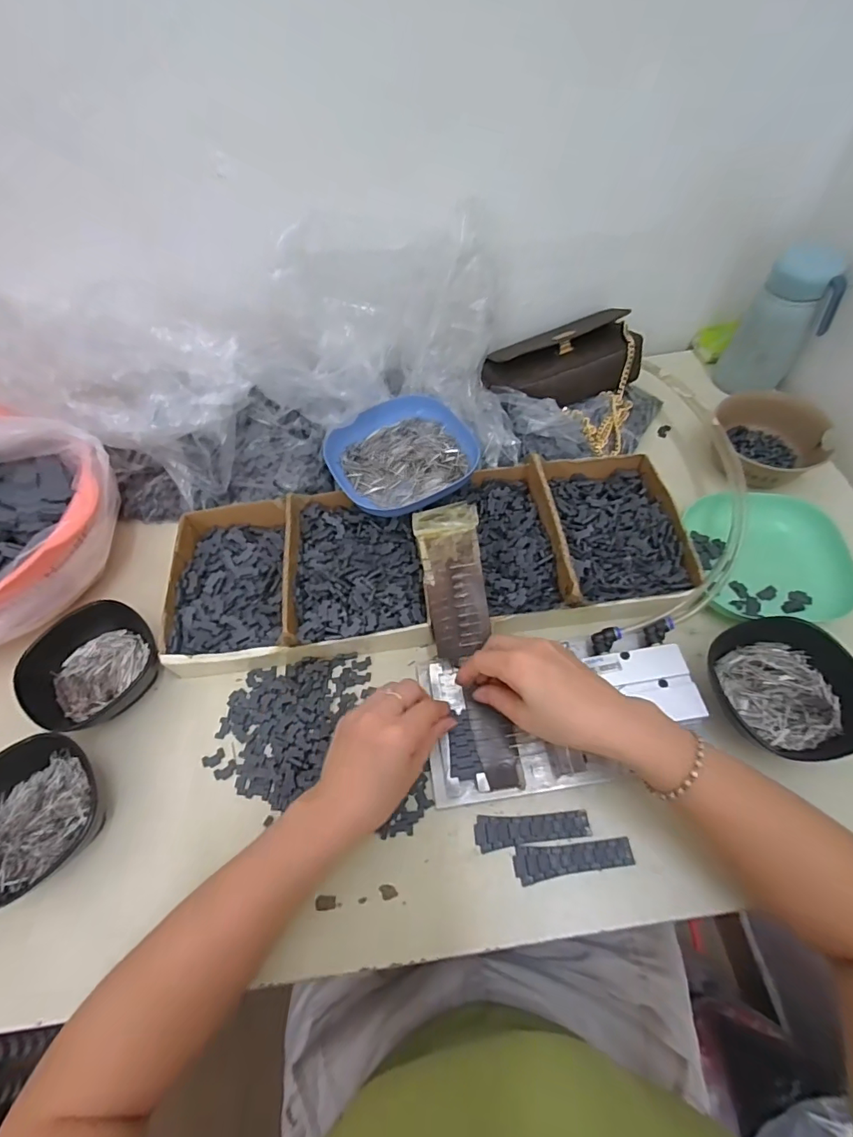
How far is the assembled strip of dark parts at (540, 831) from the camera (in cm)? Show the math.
Edge pixels: (474, 835), (591, 830)
True size ~ 8.9 cm
Size in pixels = sqrt((591 - 474)**2 + (835 - 830)**2) = 117 px
Focal length ~ 490 px
Distance from the camera = focal length * true size / size in pixels = 490 * 8.9 / 117 = 37.3 cm
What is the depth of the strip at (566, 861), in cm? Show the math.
Edge pixels: (513, 868), (630, 844)
True size ~ 8.7 cm
Size in pixels = sqrt((630 - 513)**2 + (868 - 844)**2) = 119 px
Distance from the camera = focal length * true size / size in pixels = 490 * 8.7 / 119 = 35.8 cm
